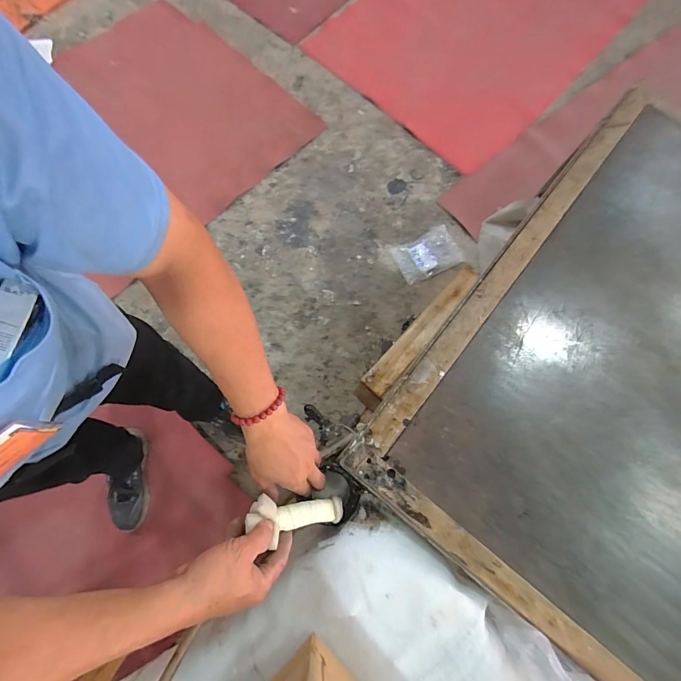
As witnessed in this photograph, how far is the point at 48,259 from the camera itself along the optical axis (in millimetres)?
235

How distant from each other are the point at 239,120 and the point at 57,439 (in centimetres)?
138.9

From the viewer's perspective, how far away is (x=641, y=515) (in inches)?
18.93

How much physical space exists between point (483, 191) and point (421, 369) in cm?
119.3

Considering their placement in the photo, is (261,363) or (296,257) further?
(296,257)

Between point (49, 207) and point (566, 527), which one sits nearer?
point (49, 207)

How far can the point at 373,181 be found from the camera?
1.400 metres

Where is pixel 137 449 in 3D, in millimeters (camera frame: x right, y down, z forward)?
(-578, 310, 1063)

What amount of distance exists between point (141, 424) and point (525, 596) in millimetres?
1067

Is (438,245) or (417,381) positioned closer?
(417,381)

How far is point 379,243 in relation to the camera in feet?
4.399

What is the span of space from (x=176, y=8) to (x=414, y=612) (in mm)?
2264

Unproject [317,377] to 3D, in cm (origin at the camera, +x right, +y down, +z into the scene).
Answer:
(-7.3, 12.0, 120.8)

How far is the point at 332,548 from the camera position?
1.541 ft

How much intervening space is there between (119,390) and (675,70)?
1.845m

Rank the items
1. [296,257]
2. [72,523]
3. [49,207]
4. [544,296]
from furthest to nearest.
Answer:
1. [296,257]
2. [72,523]
3. [544,296]
4. [49,207]

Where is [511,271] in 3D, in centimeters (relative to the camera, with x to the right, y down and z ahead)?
(26.1, -10.6, 56.8)

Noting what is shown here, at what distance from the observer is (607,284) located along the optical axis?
22.00 inches

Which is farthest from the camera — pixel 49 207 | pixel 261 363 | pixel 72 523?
pixel 72 523

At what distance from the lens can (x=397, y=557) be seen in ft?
1.522

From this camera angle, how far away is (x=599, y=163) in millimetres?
608

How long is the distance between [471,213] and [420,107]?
2.267 ft

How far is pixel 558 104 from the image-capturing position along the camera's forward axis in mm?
1570
